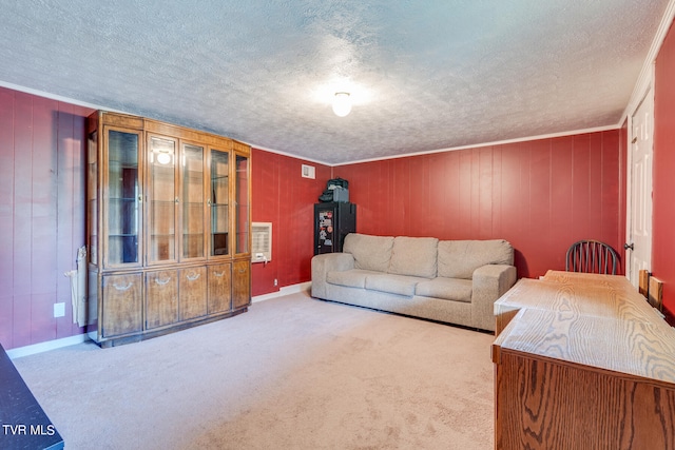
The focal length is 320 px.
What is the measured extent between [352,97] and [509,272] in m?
2.68

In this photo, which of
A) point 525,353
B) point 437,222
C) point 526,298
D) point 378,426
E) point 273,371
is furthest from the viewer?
point 437,222

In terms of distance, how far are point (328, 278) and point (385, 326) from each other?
50.7 inches

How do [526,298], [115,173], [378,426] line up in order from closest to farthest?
[526,298], [378,426], [115,173]

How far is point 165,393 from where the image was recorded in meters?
2.14

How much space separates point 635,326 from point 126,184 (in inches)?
148

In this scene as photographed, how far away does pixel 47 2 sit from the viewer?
159cm

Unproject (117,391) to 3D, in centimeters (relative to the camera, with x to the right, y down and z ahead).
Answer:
(-150, 114, 217)

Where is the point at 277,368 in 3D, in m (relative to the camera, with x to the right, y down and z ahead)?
(-0.47, 1.13, 2.49)

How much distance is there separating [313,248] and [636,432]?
16.5 feet

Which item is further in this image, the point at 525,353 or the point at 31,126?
the point at 31,126

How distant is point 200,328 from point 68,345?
114 centimetres

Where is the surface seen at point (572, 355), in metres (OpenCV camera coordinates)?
(0.62, 0.34, 0.83)

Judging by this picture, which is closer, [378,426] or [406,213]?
[378,426]

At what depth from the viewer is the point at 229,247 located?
3.84m

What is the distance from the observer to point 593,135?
12.1ft

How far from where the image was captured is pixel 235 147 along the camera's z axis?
3895 millimetres

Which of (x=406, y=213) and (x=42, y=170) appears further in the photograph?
(x=406, y=213)

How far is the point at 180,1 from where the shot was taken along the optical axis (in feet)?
5.22

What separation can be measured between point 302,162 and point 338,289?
223 centimetres

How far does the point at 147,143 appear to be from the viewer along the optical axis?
3.13 meters

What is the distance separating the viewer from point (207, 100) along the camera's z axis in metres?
2.90

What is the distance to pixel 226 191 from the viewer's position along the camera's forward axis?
12.5 ft
